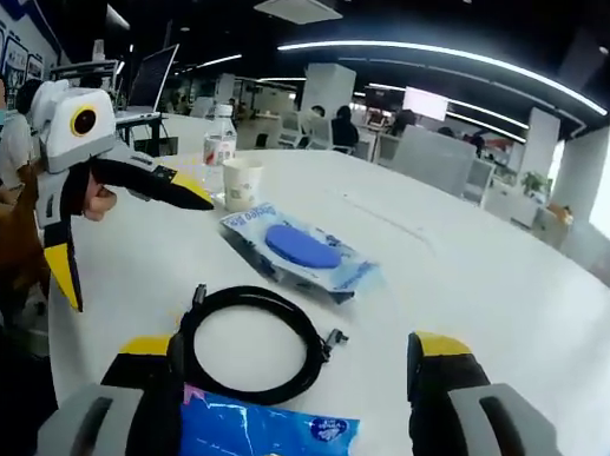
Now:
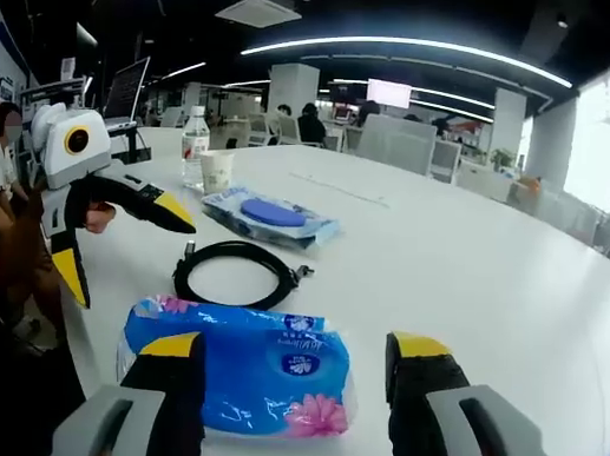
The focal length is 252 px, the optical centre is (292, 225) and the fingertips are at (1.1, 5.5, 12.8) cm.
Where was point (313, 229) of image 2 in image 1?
[350, 277]
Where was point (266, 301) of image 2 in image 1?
[289, 385]
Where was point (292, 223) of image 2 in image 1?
[325, 263]
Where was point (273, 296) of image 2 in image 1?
[298, 378]
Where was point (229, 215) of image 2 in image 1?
[251, 246]
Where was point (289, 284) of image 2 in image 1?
[318, 360]
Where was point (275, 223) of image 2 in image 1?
[305, 263]
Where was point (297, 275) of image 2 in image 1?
[329, 344]
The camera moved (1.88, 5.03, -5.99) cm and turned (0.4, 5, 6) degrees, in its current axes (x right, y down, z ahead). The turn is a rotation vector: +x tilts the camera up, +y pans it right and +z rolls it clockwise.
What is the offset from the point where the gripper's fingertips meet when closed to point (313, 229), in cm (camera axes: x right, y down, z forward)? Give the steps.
Same point in image 1: (350, 277)
Lens distortion: small
Corrected for the turn = (350, 277) rotated by (-0.4, -5, -6) degrees = (332, 273)
Disparity in y = 273 − 229 = 44 px
Pixels from centre = 273 − 225 = 48 px
Depth = (focal length × move down − pixels from centre × move ahead) / disparity = (252 × 5.03 − 48 × (-5.99)) / 44 = (1267.56 − (-287.52)) / 44 = 1555.08 / 44 = 35.3 cm
Right of the camera = (x − centre x) × depth / focal length = (313 − 292) × 35.3 / 252 = 2.9 cm
Down from the camera = (y − centre y) × depth / focal length = (229 − 225) × 35.3 / 252 = 0.6 cm
From the fingertips = (right, down, depth) − fingertips = (2.9, 0.6, 35.3) − (1.1, 5.5, 12.8) = (1.8, -4.9, 22.5) cm
Between the fingers? no
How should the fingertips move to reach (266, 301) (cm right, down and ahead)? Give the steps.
Same point in image 1: (289, 385)
Lens distortion: too large to triangulate
Depth ≈ 21.1 cm
Right of the camera ≈ -2.3 cm
Down from the camera ≈ 6.5 cm
From the fingertips = (right, down, depth) − fingertips = (-2.3, 6.5, 21.1) − (1.1, 5.5, 12.8) = (-3.4, 1.0, 8.3) cm
Between the fingers? no
